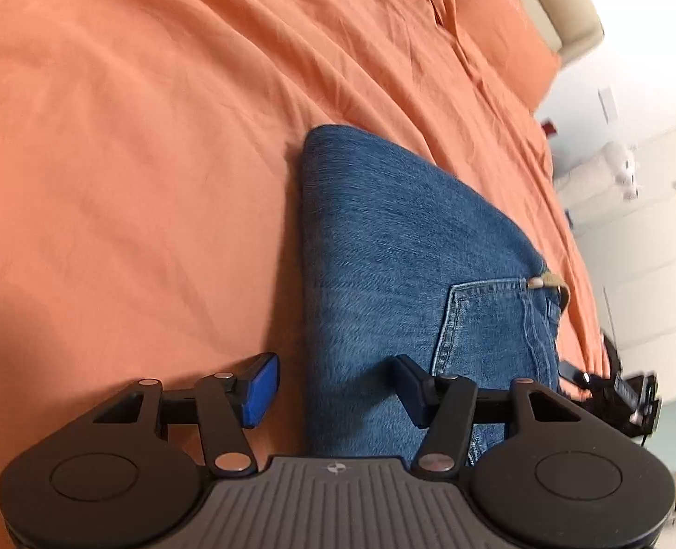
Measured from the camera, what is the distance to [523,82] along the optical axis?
866mm

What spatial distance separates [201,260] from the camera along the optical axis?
12.0cm

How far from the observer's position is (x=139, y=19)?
0.11 m

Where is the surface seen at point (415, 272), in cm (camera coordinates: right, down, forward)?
(4.1, -0.1, 18.0)

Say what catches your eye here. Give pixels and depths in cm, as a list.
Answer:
- orange bed sheet [125, 177]: 10.3 cm
- orange pillow [509, 30]: 71.8 cm

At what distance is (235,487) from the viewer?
0.05 metres

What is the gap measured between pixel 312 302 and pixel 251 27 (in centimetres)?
16.8

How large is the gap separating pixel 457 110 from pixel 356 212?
0.991ft

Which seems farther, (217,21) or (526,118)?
(526,118)

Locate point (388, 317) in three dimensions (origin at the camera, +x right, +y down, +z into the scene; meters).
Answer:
(0.024, 0.020, 0.159)

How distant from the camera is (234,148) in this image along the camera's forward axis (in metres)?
0.14

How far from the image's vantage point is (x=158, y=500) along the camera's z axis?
4.4cm

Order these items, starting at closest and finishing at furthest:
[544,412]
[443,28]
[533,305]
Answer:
[544,412]
[533,305]
[443,28]

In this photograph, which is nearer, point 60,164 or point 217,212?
point 60,164

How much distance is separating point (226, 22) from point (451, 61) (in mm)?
492

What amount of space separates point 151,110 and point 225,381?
0.11m

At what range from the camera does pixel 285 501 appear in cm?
5.0

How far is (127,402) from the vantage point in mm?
77
